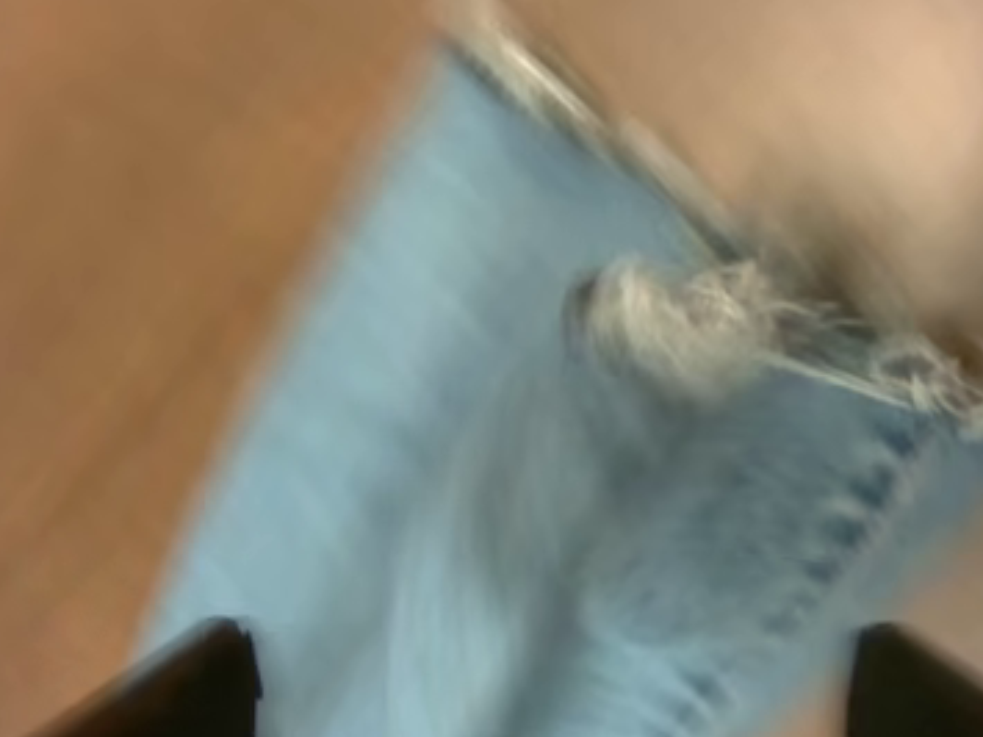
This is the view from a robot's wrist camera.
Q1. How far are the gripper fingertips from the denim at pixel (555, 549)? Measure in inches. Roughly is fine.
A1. 5 in.

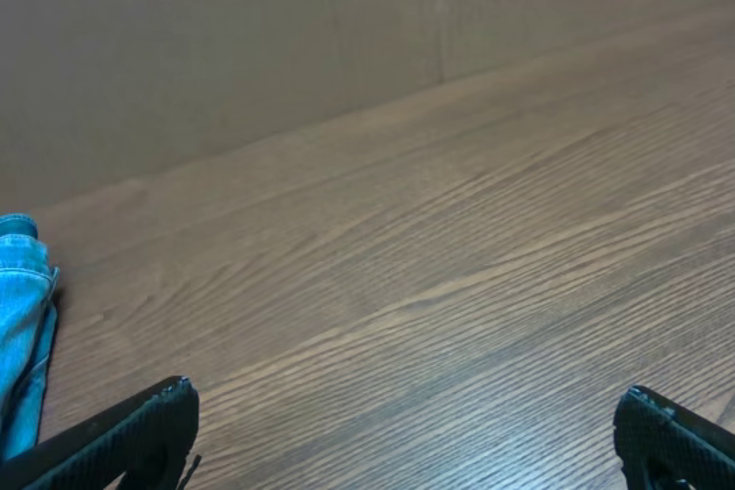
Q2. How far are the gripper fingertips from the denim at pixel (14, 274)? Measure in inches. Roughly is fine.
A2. 15 in.

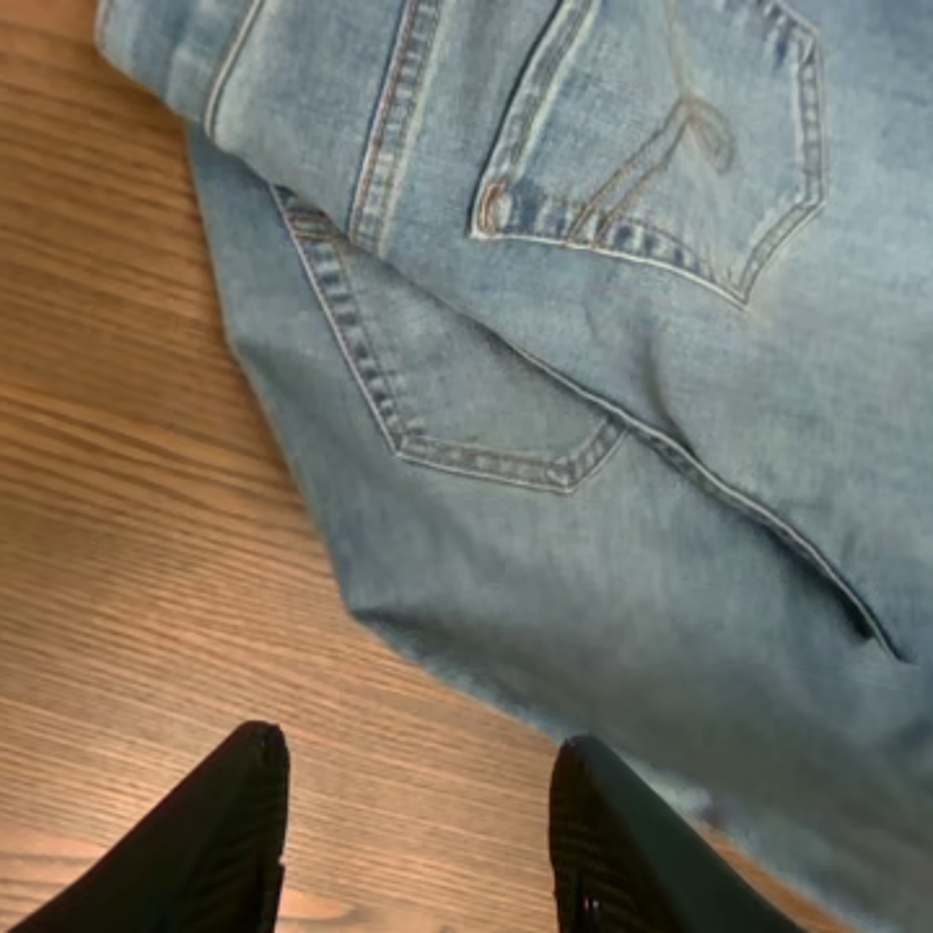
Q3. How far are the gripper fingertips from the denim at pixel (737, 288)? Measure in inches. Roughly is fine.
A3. 11 in.

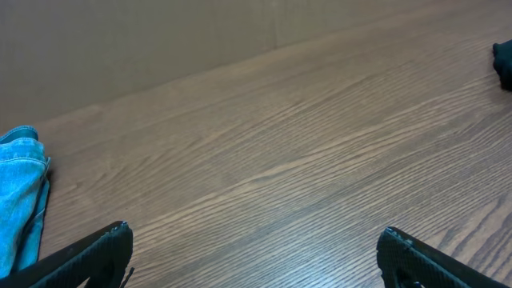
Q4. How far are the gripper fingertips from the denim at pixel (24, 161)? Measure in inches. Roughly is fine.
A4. 15 in.

